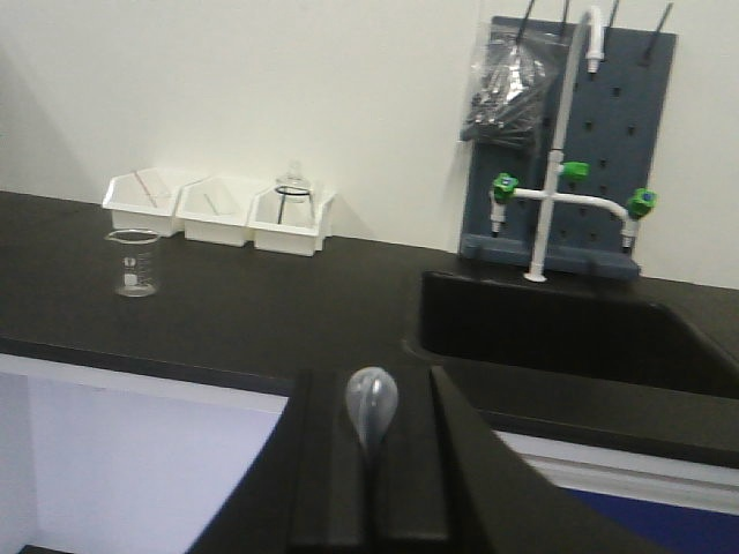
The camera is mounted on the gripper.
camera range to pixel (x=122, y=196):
130cm
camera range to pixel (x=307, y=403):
11cm
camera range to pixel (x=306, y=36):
134cm
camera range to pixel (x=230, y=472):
123cm
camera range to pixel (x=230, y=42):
136cm
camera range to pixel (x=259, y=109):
139cm
